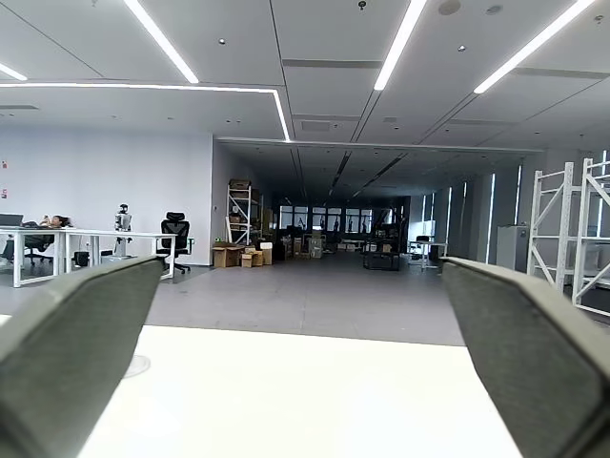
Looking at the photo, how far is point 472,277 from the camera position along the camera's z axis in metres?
0.08

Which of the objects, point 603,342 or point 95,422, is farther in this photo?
point 95,422

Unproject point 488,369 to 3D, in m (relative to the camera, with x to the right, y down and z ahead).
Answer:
(0.047, 0.032, 0.074)

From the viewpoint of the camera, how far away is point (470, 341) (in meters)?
0.08

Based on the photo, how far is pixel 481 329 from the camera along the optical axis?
0.244 ft

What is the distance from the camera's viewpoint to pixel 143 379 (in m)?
0.32

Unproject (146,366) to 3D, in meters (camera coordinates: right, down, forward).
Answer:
(-0.189, 0.145, 0.346)

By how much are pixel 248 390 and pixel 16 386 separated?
29.4cm

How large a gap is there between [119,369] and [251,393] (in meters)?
0.26

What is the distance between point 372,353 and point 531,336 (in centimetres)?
37.9

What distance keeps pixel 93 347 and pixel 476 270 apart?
94mm

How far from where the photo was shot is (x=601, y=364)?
1.78 inches

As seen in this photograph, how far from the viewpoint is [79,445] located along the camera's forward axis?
0.206ft

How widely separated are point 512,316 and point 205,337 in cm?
43.8

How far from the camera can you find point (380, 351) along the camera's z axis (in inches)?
16.44

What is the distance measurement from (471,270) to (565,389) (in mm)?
32

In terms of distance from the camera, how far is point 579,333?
0.05 meters

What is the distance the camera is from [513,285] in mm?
63

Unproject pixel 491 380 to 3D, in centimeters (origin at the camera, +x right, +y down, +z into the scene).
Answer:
(4.7, 3.4, 7.3)
